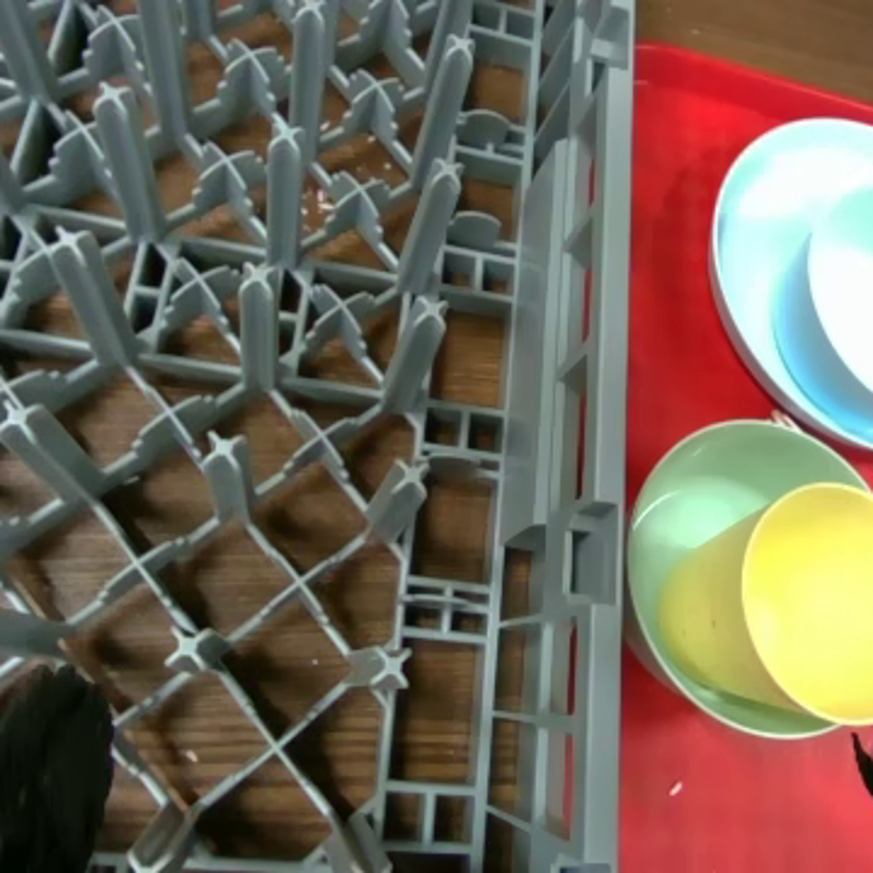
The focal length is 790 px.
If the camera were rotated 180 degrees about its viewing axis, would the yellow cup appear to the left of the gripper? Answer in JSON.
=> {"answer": "yes"}
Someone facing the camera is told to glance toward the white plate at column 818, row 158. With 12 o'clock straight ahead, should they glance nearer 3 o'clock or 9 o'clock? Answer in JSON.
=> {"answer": "9 o'clock"}
